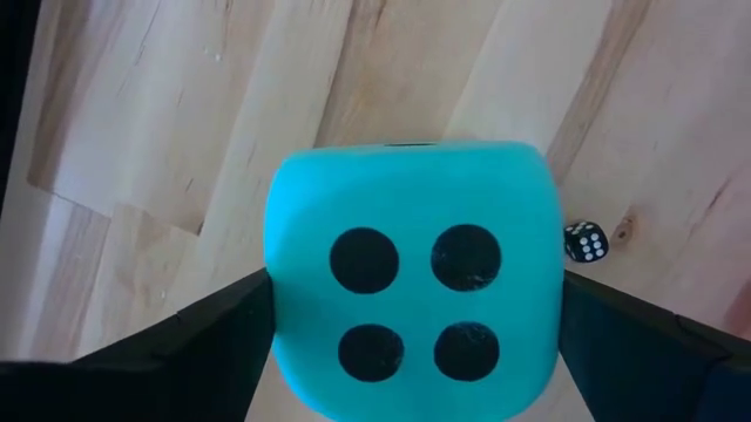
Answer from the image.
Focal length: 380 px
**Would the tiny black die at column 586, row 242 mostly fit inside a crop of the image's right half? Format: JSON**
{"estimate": "yes"}

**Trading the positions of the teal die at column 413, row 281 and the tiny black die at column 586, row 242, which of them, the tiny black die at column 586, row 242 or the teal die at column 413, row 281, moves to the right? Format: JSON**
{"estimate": "the teal die"}

